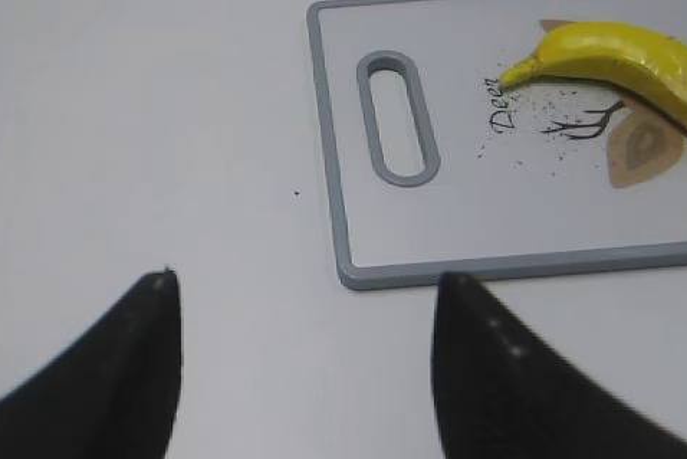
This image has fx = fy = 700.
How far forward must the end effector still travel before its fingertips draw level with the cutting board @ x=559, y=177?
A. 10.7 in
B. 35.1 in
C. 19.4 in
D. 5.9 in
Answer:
A
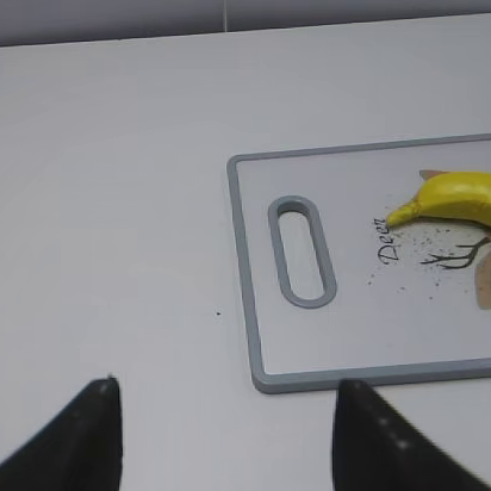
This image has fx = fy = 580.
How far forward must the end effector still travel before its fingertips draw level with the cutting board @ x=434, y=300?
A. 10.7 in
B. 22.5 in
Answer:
A
